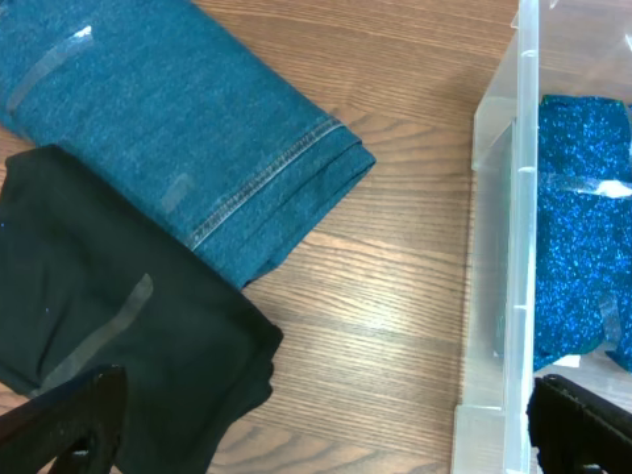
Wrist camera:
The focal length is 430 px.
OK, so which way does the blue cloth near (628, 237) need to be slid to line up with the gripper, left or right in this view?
left
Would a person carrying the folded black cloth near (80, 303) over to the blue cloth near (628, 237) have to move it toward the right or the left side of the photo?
right
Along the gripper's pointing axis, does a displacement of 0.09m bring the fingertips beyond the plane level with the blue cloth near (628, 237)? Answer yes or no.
no
